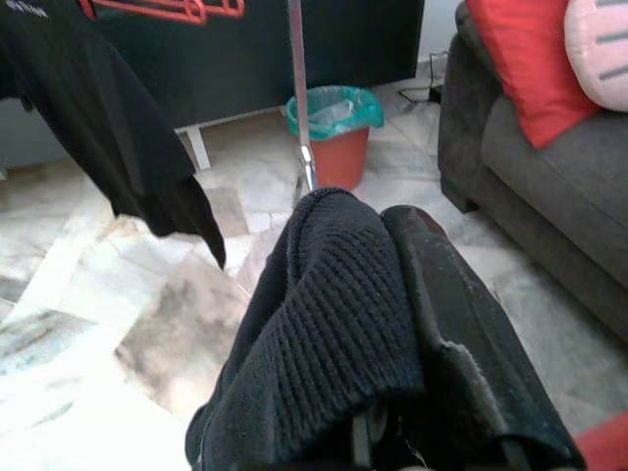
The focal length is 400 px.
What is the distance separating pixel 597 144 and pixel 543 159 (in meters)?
0.09

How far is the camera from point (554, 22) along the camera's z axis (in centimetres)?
67.4

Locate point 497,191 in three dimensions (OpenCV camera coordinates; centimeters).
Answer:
(44.2, -9.2, 95.1)

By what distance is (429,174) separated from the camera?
4.305 ft

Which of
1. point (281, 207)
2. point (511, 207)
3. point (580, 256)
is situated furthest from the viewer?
point (281, 207)

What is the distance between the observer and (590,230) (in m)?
0.71

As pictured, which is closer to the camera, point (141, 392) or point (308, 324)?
point (308, 324)

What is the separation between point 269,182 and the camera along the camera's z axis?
1.32 metres

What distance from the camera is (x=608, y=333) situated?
886 millimetres

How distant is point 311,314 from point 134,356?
3.180 ft

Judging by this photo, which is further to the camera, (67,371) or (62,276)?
(62,276)

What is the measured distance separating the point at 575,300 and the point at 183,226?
93.0 cm

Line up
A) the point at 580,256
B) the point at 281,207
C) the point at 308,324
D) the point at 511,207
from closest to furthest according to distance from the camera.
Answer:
1. the point at 308,324
2. the point at 580,256
3. the point at 511,207
4. the point at 281,207

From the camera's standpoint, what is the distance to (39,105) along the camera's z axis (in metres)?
0.70

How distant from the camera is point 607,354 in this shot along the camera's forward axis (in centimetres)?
85.7

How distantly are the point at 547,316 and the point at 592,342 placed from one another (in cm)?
9.9

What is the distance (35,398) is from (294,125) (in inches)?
35.12

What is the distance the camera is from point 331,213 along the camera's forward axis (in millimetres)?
79

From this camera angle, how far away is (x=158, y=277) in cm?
106.0

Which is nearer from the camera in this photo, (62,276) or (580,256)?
(580,256)

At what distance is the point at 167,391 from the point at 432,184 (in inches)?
37.45

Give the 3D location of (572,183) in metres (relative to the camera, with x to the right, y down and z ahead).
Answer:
(0.472, -0.084, 0.721)

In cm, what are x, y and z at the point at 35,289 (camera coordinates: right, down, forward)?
(-74.3, 16.0, 105.6)
